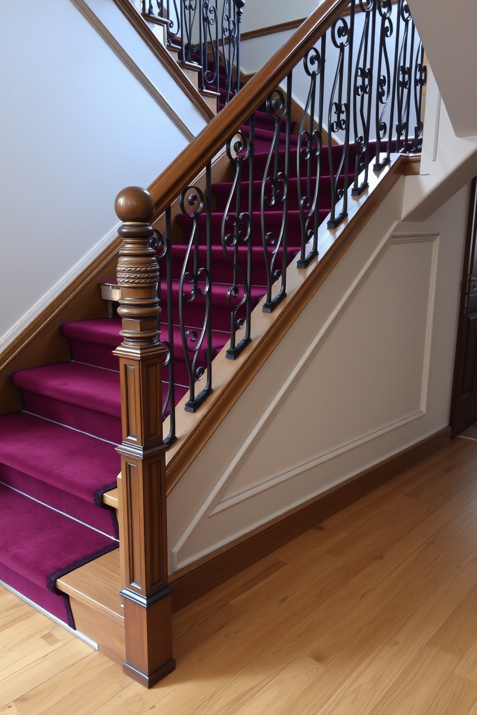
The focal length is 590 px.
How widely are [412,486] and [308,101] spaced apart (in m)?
2.02

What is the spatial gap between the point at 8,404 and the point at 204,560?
136 cm

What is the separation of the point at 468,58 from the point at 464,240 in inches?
66.4

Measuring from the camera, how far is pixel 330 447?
279cm

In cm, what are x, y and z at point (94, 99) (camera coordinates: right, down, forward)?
(-78, -141, 321)

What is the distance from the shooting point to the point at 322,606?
83.7 inches

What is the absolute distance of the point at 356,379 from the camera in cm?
290

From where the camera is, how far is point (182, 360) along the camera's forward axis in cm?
261

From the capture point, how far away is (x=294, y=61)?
214cm

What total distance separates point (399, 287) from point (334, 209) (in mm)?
729

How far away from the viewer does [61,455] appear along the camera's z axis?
2.35 meters

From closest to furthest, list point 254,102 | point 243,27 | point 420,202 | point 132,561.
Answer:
point 132,561 → point 254,102 → point 420,202 → point 243,27

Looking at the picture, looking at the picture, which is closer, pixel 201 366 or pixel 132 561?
pixel 132 561

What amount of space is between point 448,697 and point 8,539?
1.53 m

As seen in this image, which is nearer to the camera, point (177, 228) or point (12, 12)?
point (12, 12)

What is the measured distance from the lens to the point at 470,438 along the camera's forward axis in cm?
396

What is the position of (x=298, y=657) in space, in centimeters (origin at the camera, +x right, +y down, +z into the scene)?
(19, 95, 187)

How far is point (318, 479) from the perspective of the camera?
2729 millimetres

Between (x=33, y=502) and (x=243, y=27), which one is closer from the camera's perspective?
(x=33, y=502)

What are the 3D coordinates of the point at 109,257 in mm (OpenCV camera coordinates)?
(-724, -562, 3307)

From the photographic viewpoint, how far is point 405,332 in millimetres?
3236

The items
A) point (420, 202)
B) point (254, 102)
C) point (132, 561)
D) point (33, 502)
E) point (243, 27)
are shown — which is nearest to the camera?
point (132, 561)

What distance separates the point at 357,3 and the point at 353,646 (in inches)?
185
